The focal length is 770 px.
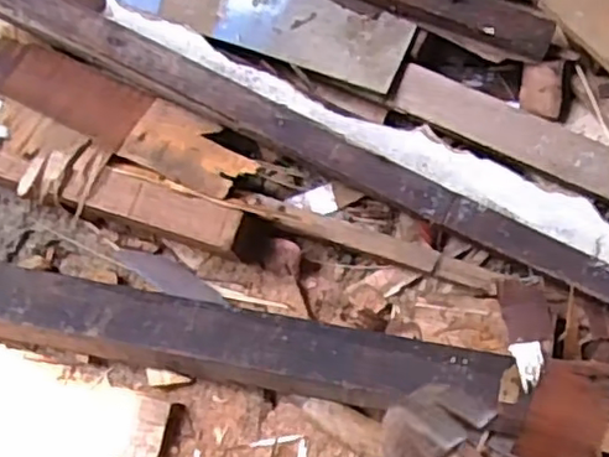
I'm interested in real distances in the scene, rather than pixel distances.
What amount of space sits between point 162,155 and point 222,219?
88 millimetres

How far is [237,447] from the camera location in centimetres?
70.9

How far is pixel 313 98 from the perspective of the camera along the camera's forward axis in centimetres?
72.2

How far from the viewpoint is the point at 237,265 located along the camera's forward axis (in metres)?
0.792

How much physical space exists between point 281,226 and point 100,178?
0.175 m

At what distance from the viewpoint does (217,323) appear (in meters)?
0.700

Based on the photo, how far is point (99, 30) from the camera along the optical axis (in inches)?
29.65

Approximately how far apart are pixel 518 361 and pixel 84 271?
17.64 inches

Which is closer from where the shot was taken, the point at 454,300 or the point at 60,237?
the point at 454,300

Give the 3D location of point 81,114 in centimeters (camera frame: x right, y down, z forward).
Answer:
(-21.0, -10.7, 78.2)

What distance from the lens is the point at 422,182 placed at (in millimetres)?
678

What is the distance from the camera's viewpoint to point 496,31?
717 mm

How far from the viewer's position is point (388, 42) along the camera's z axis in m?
0.749

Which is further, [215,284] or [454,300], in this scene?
[215,284]

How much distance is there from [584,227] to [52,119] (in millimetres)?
508

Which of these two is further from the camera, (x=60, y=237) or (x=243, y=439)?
(x=60, y=237)

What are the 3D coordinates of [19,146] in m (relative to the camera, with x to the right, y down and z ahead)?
(-0.264, -0.074, 0.775)

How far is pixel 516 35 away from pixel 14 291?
51.4 cm

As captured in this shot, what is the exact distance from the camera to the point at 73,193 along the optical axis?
0.762 m

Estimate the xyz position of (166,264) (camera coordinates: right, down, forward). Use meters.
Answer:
(-0.136, 0.037, 0.796)

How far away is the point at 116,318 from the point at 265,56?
0.280 meters
